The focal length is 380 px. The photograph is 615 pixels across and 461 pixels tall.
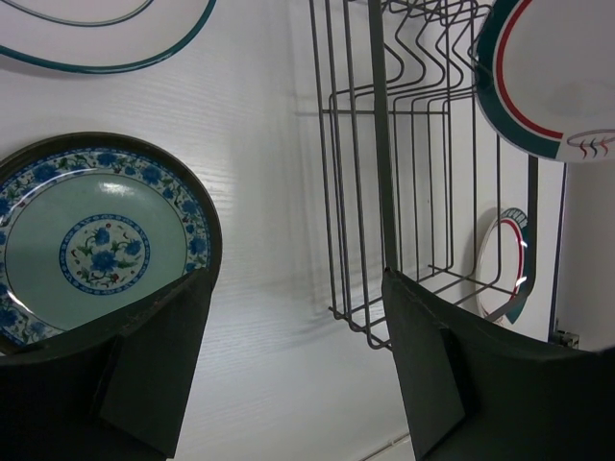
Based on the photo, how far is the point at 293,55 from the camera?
328 millimetres

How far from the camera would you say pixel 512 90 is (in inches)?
14.85

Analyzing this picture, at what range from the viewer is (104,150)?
234 millimetres

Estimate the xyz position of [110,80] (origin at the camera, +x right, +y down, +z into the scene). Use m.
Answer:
(-0.130, -0.097, 0.241)

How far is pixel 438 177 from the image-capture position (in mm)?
480

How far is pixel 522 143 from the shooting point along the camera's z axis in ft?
1.25

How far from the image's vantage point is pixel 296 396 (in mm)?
363

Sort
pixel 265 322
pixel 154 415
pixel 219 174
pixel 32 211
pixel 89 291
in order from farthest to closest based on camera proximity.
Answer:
1. pixel 265 322
2. pixel 219 174
3. pixel 89 291
4. pixel 32 211
5. pixel 154 415

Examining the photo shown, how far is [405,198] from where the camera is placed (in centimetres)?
44.2

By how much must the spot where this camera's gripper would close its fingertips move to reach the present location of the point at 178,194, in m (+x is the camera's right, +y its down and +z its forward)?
(-0.088, -0.045, 0.119)

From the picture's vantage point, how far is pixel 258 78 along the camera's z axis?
0.31 m

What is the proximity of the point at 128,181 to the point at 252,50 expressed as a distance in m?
0.15

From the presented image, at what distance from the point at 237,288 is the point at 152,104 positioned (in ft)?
0.51

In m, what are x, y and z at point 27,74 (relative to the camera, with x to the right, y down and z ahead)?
(-0.163, -0.090, 0.214)

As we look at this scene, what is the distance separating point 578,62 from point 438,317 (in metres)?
0.37

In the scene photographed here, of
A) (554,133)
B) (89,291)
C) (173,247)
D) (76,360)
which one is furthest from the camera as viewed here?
(554,133)

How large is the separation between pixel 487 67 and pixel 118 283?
0.40 metres

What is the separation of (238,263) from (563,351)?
0.27 metres

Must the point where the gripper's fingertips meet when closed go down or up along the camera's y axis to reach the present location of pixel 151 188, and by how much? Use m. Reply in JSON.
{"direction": "up", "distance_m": 0.048}

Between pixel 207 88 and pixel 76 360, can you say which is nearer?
pixel 76 360

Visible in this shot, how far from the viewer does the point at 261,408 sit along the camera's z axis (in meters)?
0.34

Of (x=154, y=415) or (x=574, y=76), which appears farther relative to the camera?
(x=574, y=76)

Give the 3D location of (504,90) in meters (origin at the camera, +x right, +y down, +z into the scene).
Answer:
(0.197, -0.143, 0.381)

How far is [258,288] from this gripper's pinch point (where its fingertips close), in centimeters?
18.4

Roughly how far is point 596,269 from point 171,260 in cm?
103.0

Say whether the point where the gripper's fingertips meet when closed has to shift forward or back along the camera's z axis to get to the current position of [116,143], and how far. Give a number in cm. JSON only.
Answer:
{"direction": "forward", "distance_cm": 8.7}

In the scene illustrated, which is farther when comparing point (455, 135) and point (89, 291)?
point (455, 135)
